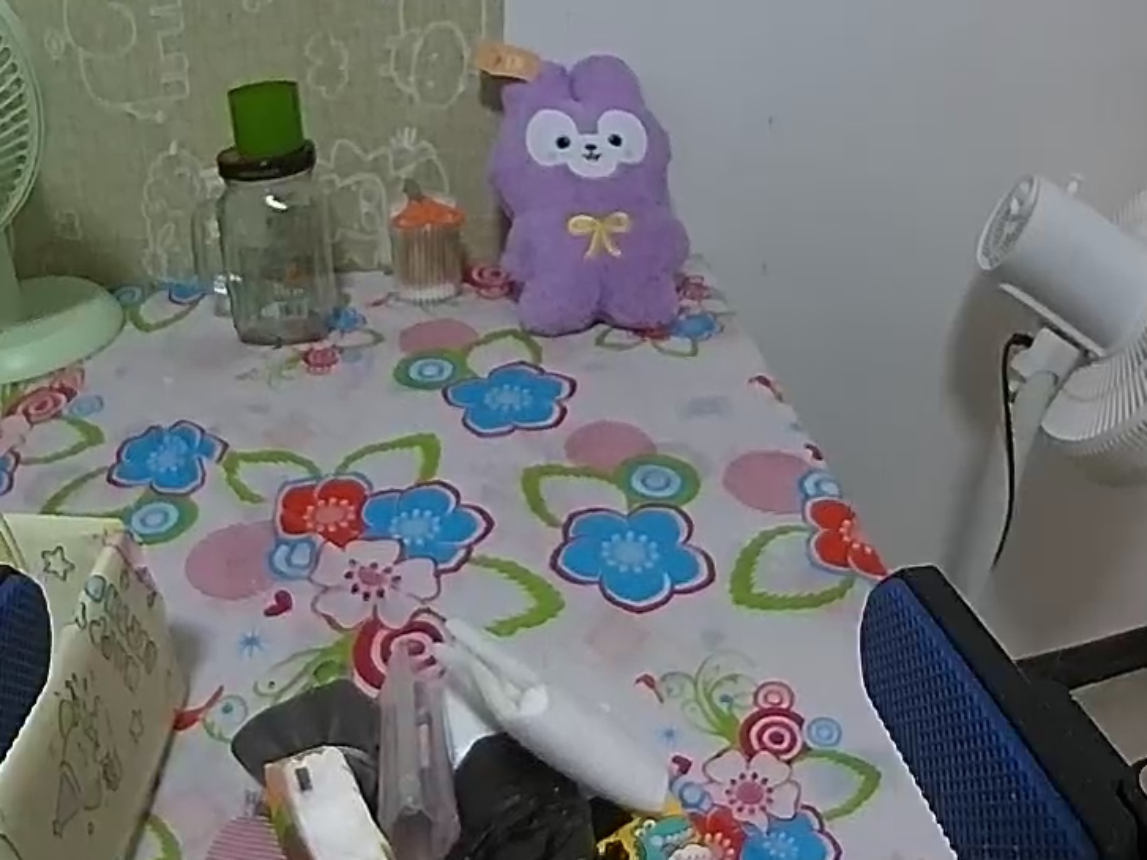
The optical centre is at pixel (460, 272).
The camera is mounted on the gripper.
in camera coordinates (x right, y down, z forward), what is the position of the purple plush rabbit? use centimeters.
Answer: [9.4, -10.7, 71.0]
